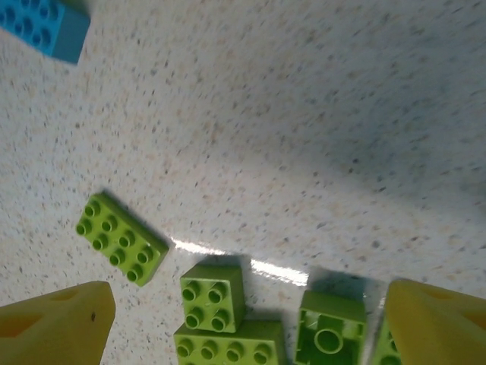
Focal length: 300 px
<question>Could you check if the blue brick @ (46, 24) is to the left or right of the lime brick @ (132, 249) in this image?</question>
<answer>left</answer>
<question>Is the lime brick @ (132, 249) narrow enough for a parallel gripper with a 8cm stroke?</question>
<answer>yes</answer>
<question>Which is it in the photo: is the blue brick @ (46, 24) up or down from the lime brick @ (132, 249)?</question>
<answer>up</answer>
